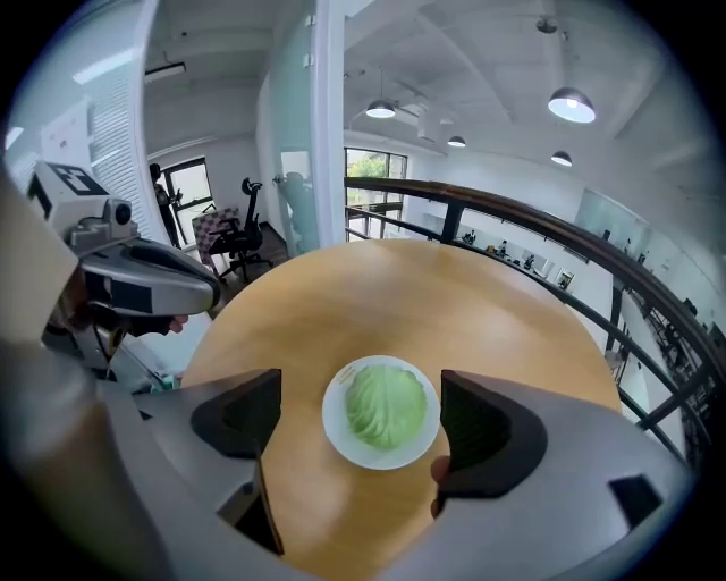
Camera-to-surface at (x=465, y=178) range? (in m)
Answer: 4.79 metres
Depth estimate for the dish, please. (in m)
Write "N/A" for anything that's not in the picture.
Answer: 0.16 metres
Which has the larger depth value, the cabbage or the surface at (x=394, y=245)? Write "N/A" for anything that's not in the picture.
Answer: The surface at (x=394, y=245)
